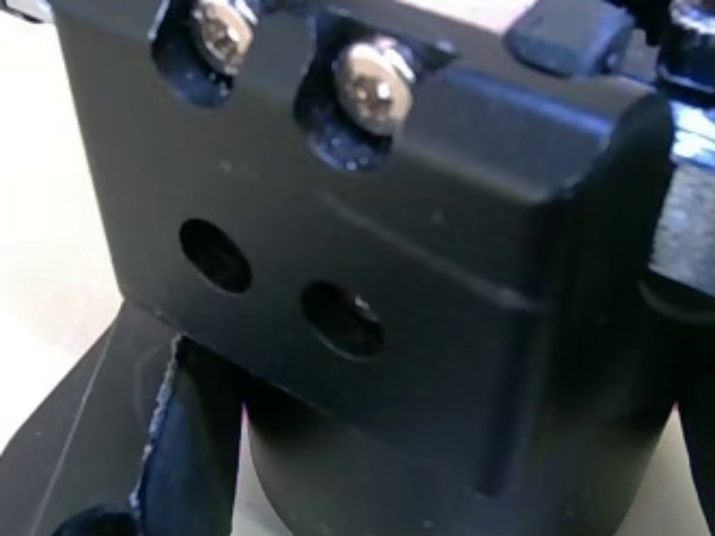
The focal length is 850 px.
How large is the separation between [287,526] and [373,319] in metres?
0.045

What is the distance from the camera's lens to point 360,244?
0.162 ft

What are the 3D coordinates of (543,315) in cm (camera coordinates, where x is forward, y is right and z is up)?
(4.7, 1.0, -0.3)

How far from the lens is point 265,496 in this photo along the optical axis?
92 mm

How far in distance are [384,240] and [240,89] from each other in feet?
0.039

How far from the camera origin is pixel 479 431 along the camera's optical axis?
53 mm

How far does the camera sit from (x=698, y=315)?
57 mm

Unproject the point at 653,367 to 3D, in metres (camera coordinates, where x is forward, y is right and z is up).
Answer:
(0.063, 0.022, -0.007)

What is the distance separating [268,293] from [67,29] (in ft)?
0.068

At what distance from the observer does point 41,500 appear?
0.060 metres

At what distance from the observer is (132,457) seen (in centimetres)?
6.2

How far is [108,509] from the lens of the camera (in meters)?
0.059

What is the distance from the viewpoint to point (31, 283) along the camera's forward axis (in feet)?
0.391

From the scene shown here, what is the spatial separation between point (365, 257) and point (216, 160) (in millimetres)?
11

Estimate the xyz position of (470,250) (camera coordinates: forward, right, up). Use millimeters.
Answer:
(46, 6, 1)

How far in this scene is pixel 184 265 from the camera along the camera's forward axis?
2.27 inches

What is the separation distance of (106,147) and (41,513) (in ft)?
0.082
